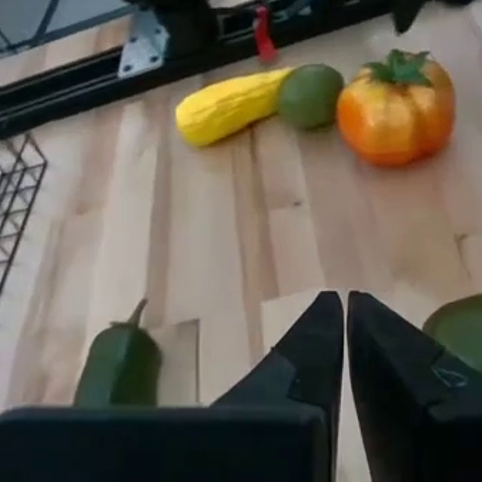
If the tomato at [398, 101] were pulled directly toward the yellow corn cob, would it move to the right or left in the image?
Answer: Left.
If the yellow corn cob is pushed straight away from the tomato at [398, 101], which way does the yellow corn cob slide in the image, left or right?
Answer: Left.
